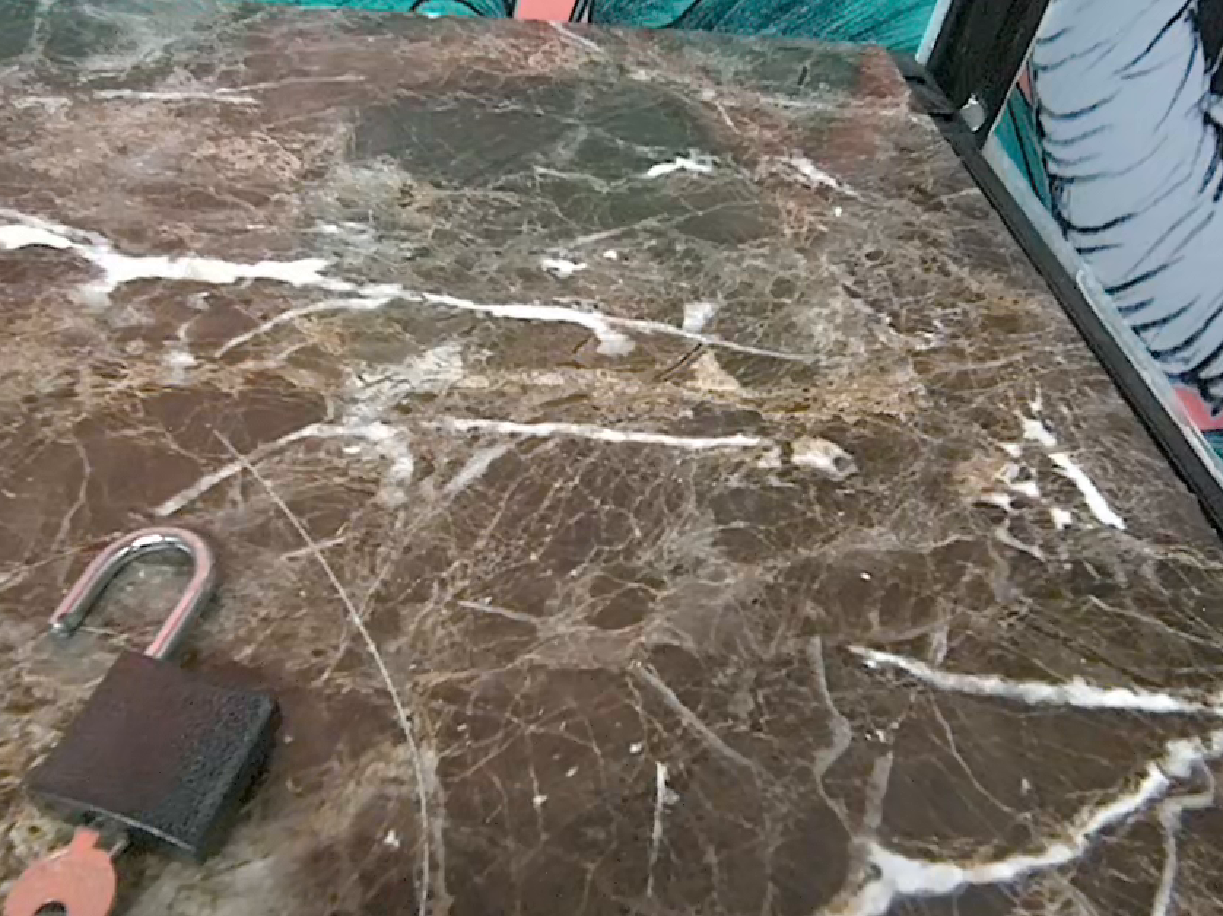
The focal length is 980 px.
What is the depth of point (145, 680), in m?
0.178
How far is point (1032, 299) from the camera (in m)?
0.314
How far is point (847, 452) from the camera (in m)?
0.259
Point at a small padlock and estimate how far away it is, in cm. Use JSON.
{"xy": [158, 760], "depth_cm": 16.8}
